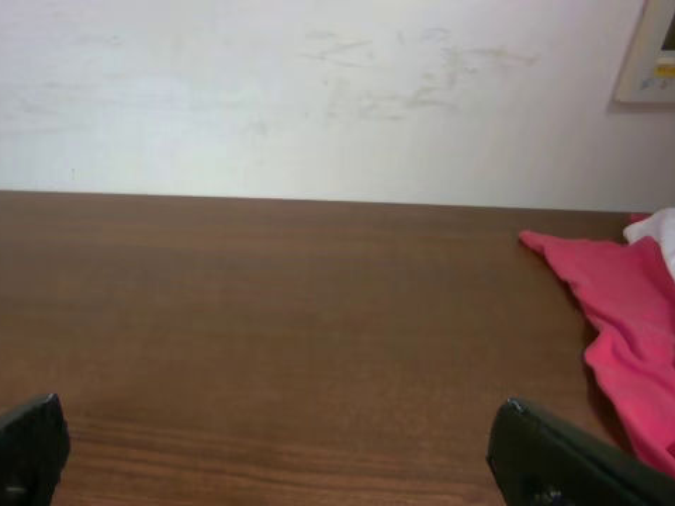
- the cloth at column 640, row 356 horizontal offset from tool tip: Right: 275 millimeters.
- end effector to the cloth at column 640, row 356 axial: 211 millimeters.
